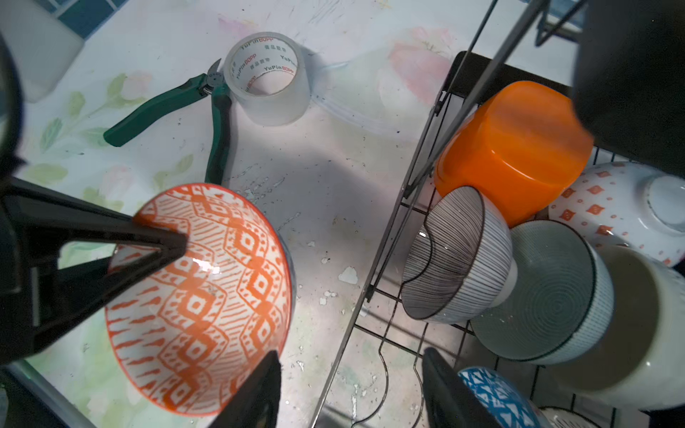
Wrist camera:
Operator: In a vertically flipped version of this photo, is the striped bowl located at (469, 289) on the right or left?
Robot: right
Operator: Suppose the orange plastic bowl located at (196, 324) gets bumped leftward in the photo. Does that move it toward the centre?
Robot: no
